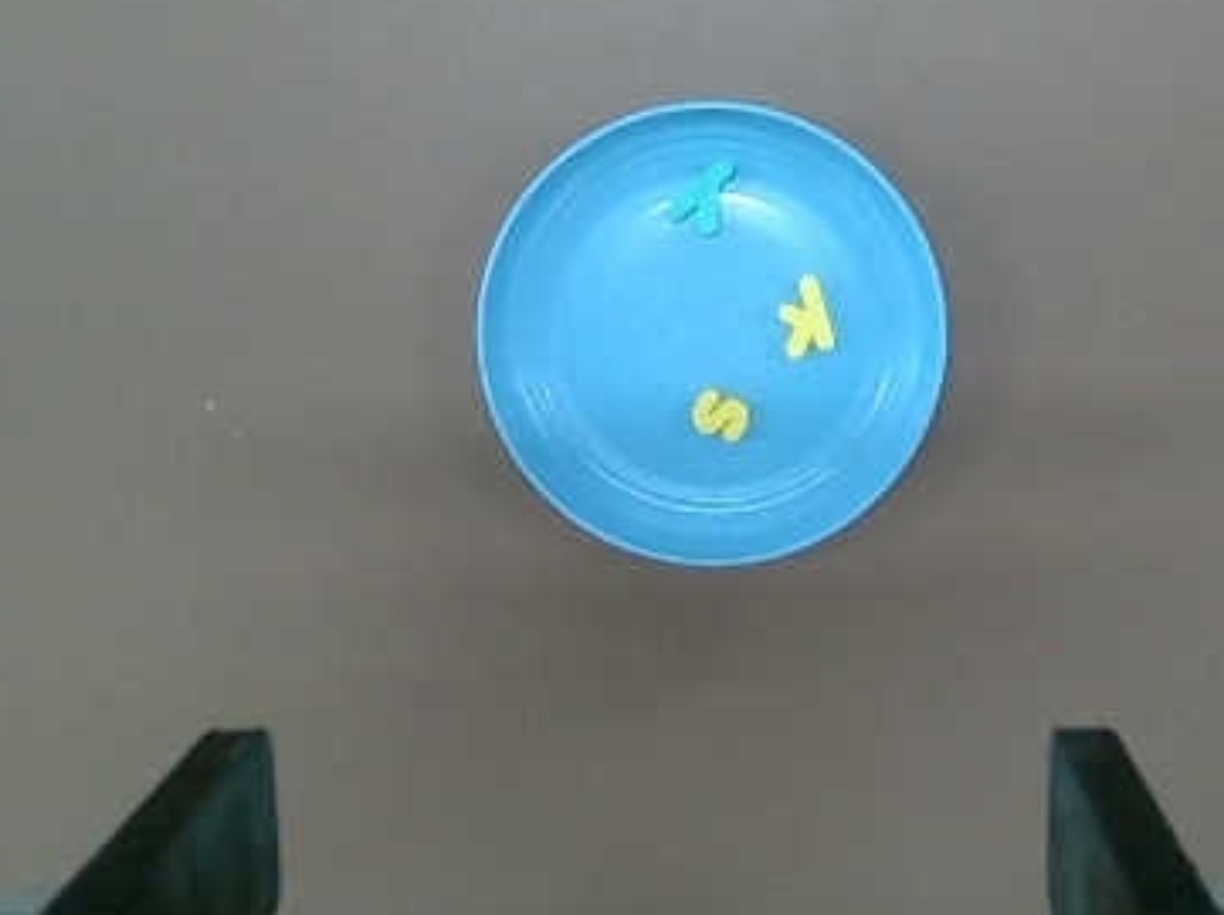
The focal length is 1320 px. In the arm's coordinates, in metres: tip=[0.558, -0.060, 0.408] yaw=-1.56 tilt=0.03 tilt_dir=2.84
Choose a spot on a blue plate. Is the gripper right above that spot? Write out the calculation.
Blue plate: pixel (713, 323)
Where the gripper would land: (736, 292)
Offset right in the picture: about -0.010 m
Offset up in the picture: about -0.013 m
Picture right, in the arm's axes = (cos(yaw), sin(yaw)) = (cos(-1.56), sin(-1.56)) = (0.011, -1.000)
Picture up, in the arm's axes = (-sin(yaw), cos(yaw)) = (1.000, 0.011)
Move = offset right * picture right + offset up * picture up = -0.010 * (0.011, -1.000) + (-0.013) * (1.000, 0.011) = (-0.013, 0.010) m
New position = tip + move = (0.558, -0.060) + (-0.013, 0.010) = (0.545, -0.050) m
Distance to move = sqrt((-0.013)^2 + 0.010^2) = 0.016 m
Lined up (within 0.02 m)? 0.016 < 0.02, so yes
